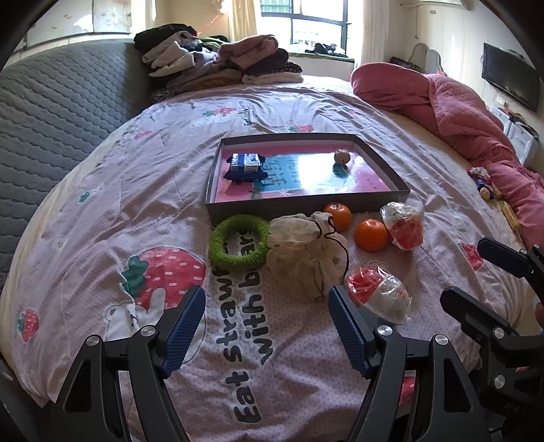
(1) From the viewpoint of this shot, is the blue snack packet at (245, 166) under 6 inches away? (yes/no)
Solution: No.
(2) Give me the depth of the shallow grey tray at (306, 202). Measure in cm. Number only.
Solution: 26.3
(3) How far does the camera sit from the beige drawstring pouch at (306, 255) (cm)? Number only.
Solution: 19.6
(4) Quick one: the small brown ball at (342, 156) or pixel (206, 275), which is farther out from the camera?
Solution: small brown ball at (342, 156)
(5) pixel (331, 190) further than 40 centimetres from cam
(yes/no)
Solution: No.
